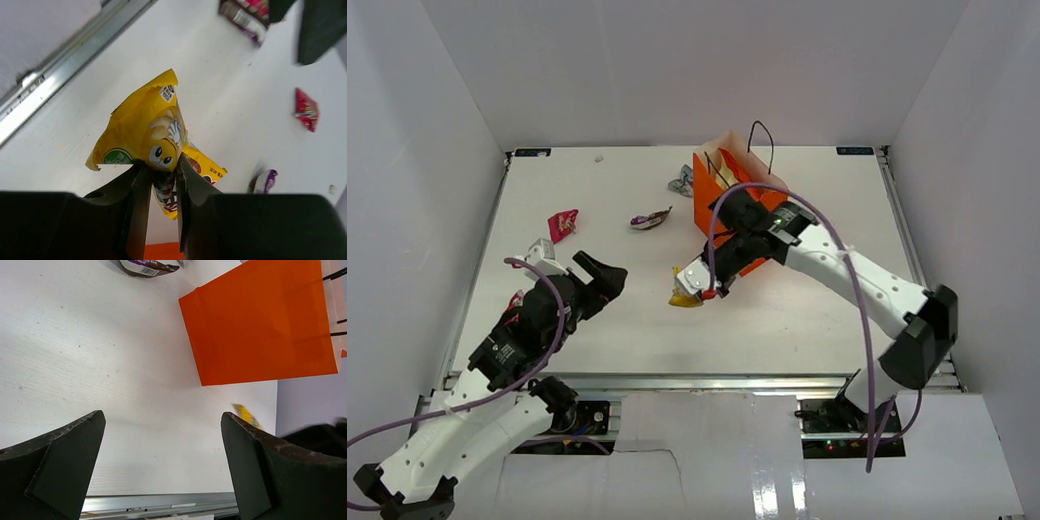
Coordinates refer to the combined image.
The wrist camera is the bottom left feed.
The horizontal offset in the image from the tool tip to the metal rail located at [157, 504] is 18 millimetres to the left.
